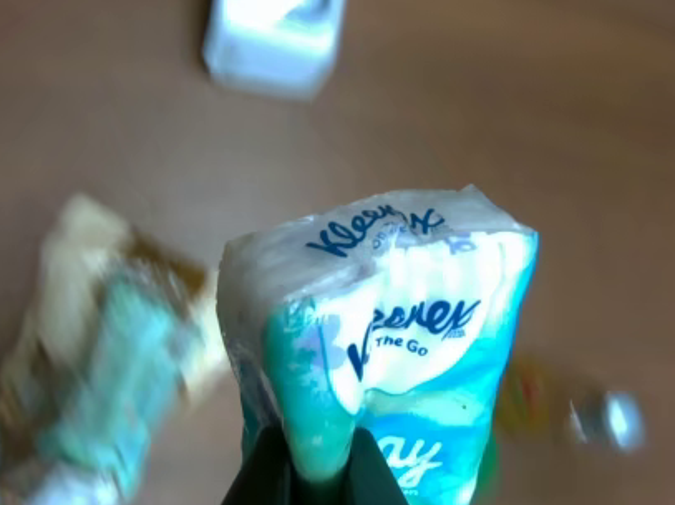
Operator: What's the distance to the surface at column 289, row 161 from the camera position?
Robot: Its depth is about 44.8 centimetres.
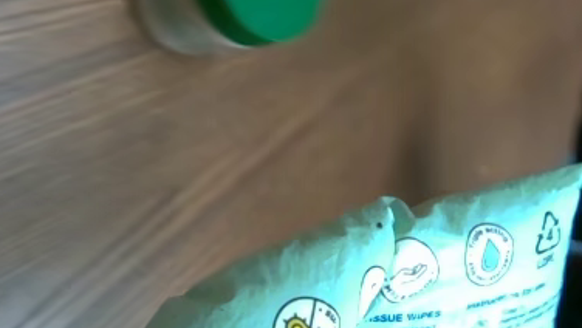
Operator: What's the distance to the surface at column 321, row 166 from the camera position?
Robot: Its depth is about 39.1 centimetres.
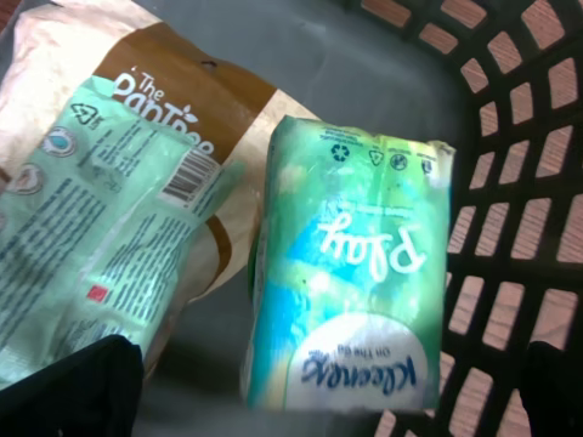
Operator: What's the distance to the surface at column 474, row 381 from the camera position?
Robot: Its depth is about 14.3 centimetres.
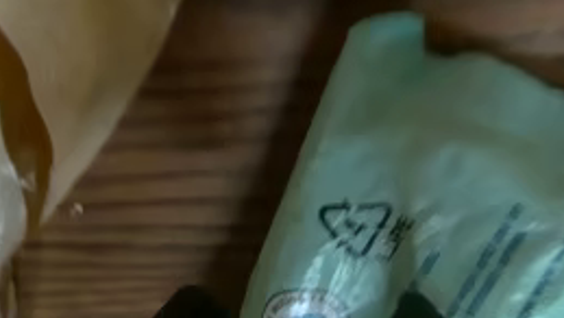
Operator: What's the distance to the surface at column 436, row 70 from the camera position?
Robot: Its depth is about 9.7 centimetres.
